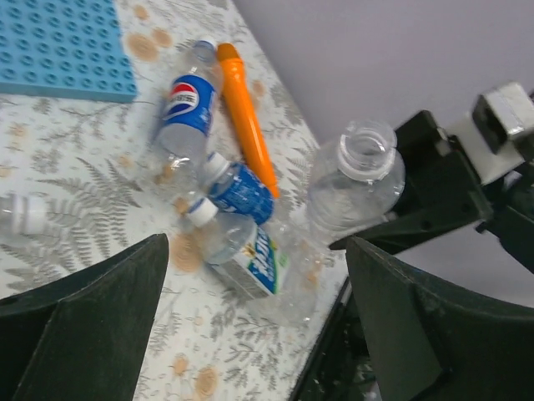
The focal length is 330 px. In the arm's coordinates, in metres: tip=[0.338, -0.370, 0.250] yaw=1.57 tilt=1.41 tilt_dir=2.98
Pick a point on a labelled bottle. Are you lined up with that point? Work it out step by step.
Labelled bottle: pixel (254, 262)
Spot straight below the gripper: (88, 302)
Offset right in the picture ≈ 0.142 m
Offset up in the picture ≈ 0.053 m
Picture right, in the arm's axes = (cos(yaw), sin(yaw)) = (cos(1.57), sin(1.57)) = (0.001, 1.000)
Picture up, in the arm's axes = (-sin(yaw), cos(yaw)) = (-1.000, 0.001)
Move = offset right * picture right + offset up * picture up = 0.142 * (0.001, 1.000) + 0.053 * (-1.000, 0.001) = (-0.053, 0.142) m
Target = tip + move = (0.338, -0.370) + (-0.053, 0.142) = (0.285, -0.228) m
Distance to move = sqrt((-0.053)^2 + 0.142^2) = 0.152 m
Lined up (within 0.02 m)? 0.152 >= 0.02, so no
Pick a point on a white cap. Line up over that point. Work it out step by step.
White cap: pixel (201, 213)
Spot straight below the gripper: (88, 302)
Offset right in the picture ≈ 0.078 m
Offset up in the picture ≈ 0.097 m
Picture right, in the arm's axes = (cos(yaw), sin(yaw)) = (cos(1.57), sin(1.57)) = (0.001, 1.000)
Picture up, in the arm's axes = (-sin(yaw), cos(yaw)) = (-1.000, 0.001)
Move = offset right * picture right + offset up * picture up = 0.078 * (0.001, 1.000) + 0.097 * (-1.000, 0.001) = (-0.097, 0.078) m
Target = tip + move = (0.338, -0.370) + (-0.097, 0.078) = (0.241, -0.292) m
Distance to move = sqrt((-0.097)^2 + 0.078^2) = 0.124 m
Lined up to begin with (within 0.02 m)? 0.124 >= 0.02, so no
